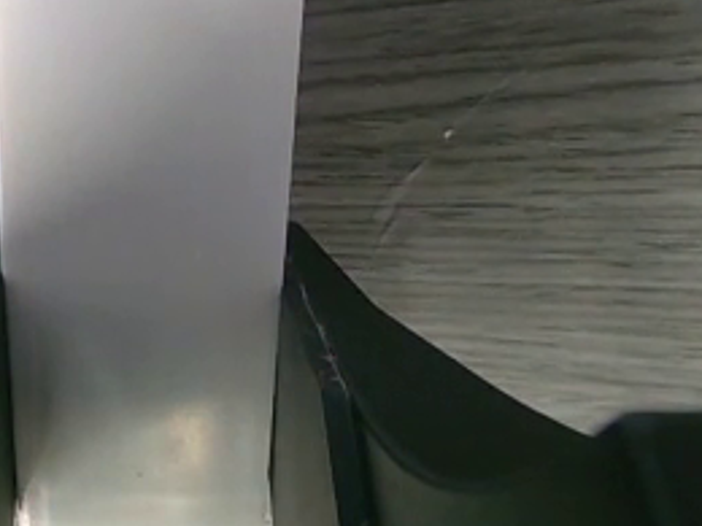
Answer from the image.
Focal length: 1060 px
Estimate the camera's range to point 82,120. (in inches) Number only.
Answer:
4.0
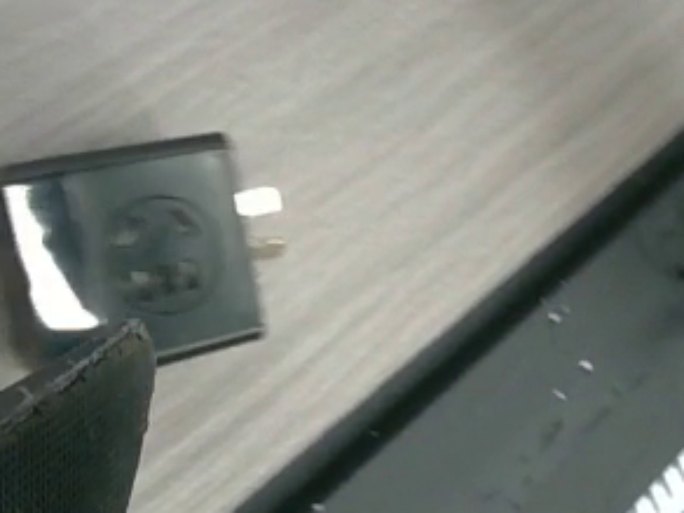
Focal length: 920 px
Estimate the camera's range to point 113,106. (in inches) Number only.
Answer:
11.9
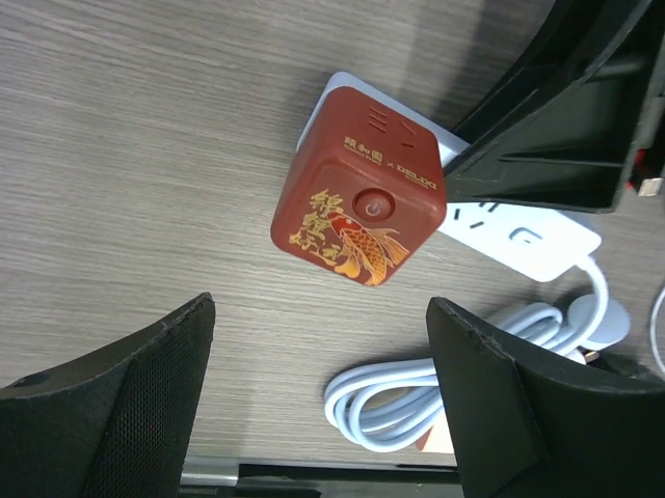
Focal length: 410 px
Estimate the camera's range to point 578,354. (in inches) Number only.
Answer:
11.1
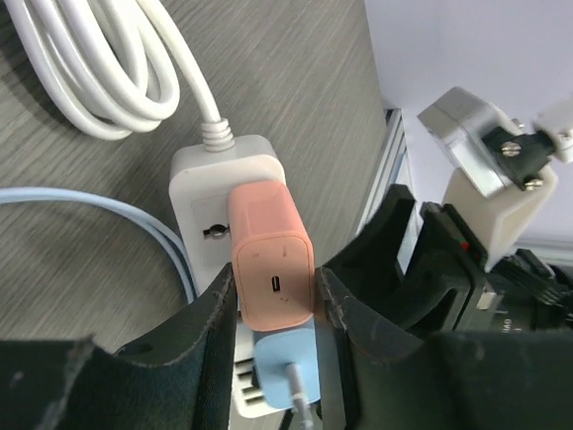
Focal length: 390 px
Estimate the camera's range to point 23,130. (in inches) Number only.
Answer:
5.2
